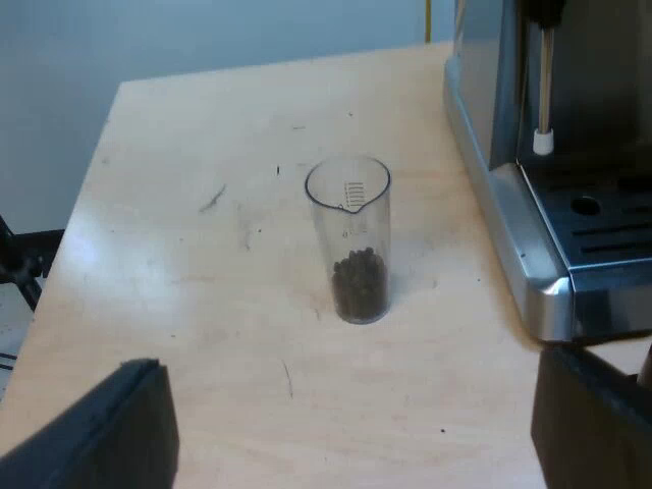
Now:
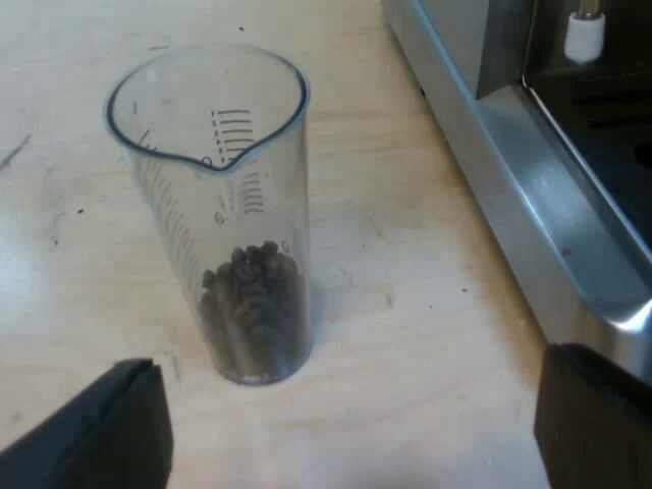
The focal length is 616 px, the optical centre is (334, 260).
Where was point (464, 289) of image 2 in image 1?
[478, 279]
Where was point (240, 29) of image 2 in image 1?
[350, 114]
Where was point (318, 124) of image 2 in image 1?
[399, 180]
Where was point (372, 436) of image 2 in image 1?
[420, 350]
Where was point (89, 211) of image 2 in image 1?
[264, 230]
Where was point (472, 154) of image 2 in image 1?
[486, 201]
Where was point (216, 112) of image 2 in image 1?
[346, 183]
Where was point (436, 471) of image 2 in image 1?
[452, 367]
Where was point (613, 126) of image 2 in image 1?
[563, 188]
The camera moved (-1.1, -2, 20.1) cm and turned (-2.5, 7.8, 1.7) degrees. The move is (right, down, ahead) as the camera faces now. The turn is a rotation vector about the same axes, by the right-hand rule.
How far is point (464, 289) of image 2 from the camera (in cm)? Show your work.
In image 1: (478, 279)
Lens distortion: small
With the camera's turn undone = (478, 279) rotated by (2.5, -7.8, -1.7) degrees = (392, 249)
Disparity in x = 392 - 464 = -72 px
Pixels from centre = 392 - 334 = 58 px
Depth = (focal length * move right - pixels from centre * move ahead) / disparity = (616 * (-1.1) - 58 * 20.1) / (-72) = (-677.6 - 1165.8) / (-72) = -1843.4 / (-72) = 25.6 cm
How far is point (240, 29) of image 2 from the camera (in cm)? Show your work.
In image 1: (350, 114)
Lens distortion: small
With the camera's turn undone = (350, 114) rotated by (2.5, -7.8, -1.7) degrees = (261, 85)
Disparity in y = 85 - 29 = 56 px
Pixels from centre = 85 - 260 = -175 px
Depth = (focal length * move down - pixels from centre * move ahead) / disparity = (616 * (-2) - (-175) * 20.1) / 56 = (-1232 - (-3517.5)) / 56 = 2285.5 / 56 = 40.8 cm
